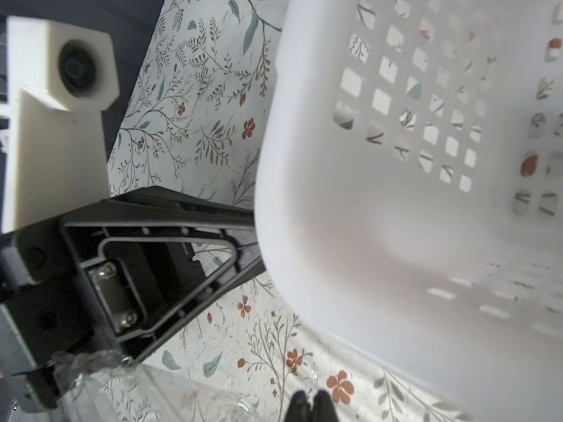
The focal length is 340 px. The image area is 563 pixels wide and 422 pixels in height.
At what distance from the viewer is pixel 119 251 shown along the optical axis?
143mm

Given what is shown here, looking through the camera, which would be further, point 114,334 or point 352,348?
point 114,334

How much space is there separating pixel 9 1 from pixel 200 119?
27.2 cm

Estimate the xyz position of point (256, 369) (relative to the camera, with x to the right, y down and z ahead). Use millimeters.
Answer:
(-16, 100, 231)

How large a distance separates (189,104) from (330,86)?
30.5 cm

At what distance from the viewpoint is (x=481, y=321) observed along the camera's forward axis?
0.056 metres

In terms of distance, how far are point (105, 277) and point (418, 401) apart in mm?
146

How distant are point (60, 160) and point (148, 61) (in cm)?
36.8

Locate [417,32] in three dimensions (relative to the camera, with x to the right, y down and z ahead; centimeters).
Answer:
(4.8, -5.8, 11.6)

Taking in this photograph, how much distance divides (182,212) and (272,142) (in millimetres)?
60

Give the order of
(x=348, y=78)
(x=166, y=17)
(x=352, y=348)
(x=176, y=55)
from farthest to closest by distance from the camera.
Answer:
(x=166, y=17)
(x=176, y=55)
(x=348, y=78)
(x=352, y=348)

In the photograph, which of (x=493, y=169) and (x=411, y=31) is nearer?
(x=411, y=31)

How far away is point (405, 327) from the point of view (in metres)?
0.062

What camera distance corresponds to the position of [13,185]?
14.5cm

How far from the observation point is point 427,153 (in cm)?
12.4

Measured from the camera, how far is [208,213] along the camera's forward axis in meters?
0.144

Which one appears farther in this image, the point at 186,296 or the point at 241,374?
the point at 241,374

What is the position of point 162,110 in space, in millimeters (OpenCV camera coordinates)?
(-136, -109, 417)

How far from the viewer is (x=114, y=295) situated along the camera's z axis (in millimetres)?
142

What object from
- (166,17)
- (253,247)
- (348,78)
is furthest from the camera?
(166,17)

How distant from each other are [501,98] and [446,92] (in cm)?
4.7

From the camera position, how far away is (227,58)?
339 millimetres

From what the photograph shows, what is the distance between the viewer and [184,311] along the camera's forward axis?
0.484 ft
